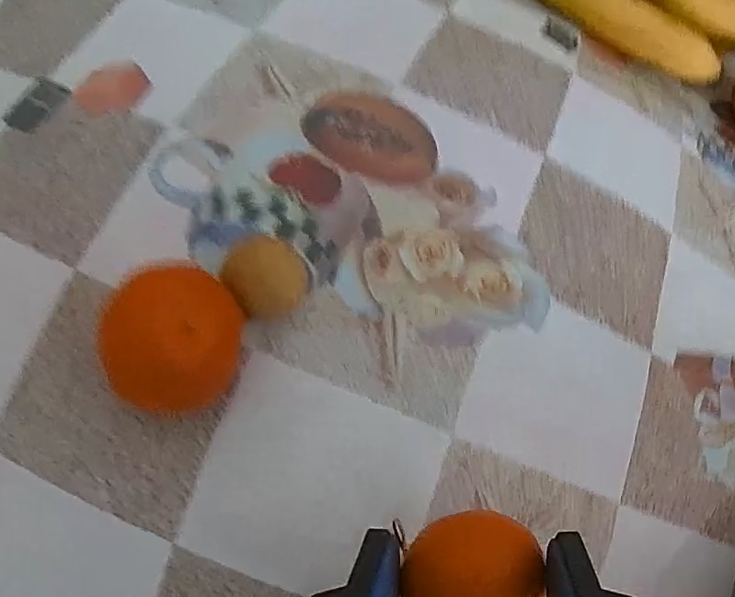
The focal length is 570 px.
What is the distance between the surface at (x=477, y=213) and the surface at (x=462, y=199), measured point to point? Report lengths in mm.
8 millimetres.
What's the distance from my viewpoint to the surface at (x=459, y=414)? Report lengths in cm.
17.3 centimetres.
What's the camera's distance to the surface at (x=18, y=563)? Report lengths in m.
0.127 metres.
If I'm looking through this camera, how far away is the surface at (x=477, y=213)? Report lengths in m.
0.204 metres.
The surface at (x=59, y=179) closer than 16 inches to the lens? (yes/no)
Yes.
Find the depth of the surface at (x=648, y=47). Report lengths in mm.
257 millimetres.
